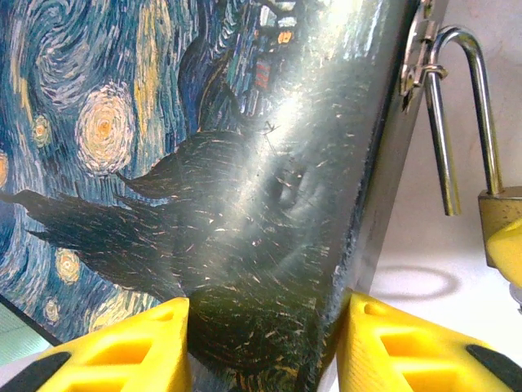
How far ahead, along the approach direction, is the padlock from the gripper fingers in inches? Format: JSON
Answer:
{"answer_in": 0.8}
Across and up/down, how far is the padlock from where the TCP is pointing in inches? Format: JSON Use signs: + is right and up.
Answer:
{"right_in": 2.9, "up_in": 0.8}
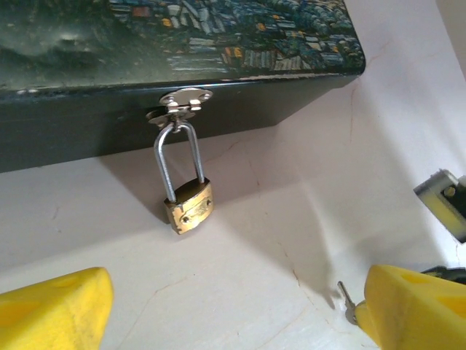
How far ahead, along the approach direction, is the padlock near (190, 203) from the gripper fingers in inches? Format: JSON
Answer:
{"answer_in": 2.9}
